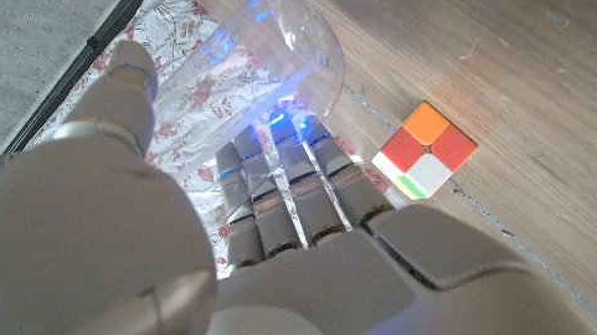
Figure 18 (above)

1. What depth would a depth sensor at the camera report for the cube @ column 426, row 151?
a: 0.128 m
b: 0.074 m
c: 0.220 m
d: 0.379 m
c
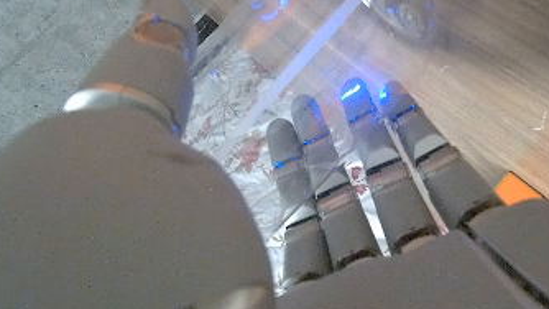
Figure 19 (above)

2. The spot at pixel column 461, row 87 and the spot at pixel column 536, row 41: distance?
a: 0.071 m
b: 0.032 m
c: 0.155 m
a
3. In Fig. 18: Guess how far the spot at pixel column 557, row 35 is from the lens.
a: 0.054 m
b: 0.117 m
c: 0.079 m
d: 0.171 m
b
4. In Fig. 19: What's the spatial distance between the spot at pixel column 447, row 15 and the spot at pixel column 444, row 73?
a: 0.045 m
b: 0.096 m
a
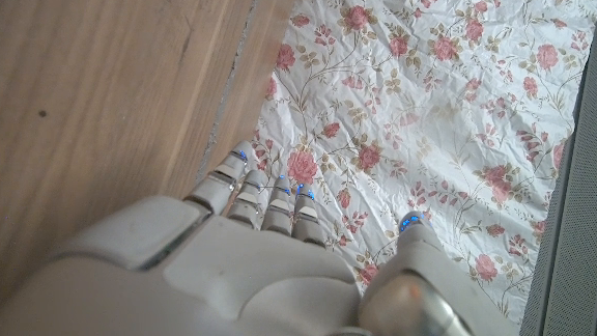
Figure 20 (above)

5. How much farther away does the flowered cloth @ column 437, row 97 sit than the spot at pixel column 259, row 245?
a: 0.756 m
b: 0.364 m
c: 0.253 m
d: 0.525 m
d
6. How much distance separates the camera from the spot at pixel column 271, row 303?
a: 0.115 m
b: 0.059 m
b
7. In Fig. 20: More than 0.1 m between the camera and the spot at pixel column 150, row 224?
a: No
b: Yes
a
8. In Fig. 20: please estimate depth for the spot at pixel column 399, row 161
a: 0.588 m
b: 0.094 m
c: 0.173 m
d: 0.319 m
a
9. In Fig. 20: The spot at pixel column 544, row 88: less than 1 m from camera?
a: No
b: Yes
b
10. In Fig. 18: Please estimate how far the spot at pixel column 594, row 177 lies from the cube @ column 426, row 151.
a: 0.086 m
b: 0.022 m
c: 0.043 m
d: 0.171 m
a
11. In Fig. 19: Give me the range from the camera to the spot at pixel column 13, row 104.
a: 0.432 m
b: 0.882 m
b
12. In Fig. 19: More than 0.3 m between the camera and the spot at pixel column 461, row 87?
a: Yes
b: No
b
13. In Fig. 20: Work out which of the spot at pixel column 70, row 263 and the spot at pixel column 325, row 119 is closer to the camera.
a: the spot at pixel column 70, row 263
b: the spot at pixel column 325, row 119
a
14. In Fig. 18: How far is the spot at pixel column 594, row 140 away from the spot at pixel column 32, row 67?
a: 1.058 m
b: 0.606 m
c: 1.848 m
a
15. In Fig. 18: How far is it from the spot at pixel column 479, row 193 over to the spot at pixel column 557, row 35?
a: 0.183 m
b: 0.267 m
a
